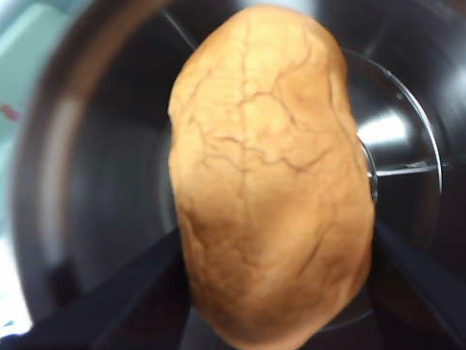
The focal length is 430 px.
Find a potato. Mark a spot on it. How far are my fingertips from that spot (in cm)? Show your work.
Where the fingertips would meet: at (282, 230), depth: about 12.3 cm
Potato: at (267, 176), depth: about 9.4 cm
Forward = object depth - fingertip depth = 9.4 - 12.3 = -2.9 cm
Right of the fingertips: about -0.4 cm
Down from the fingertips: about -1.9 cm
Straight-line distance = sqrt(forward^2 + right^2 + down^2) = sqrt((-2.9)^2 + (-0.4)^2 + (-1.9)^2) = 3.5 cm
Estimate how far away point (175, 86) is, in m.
0.112
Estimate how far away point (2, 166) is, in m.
0.172
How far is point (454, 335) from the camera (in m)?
0.069
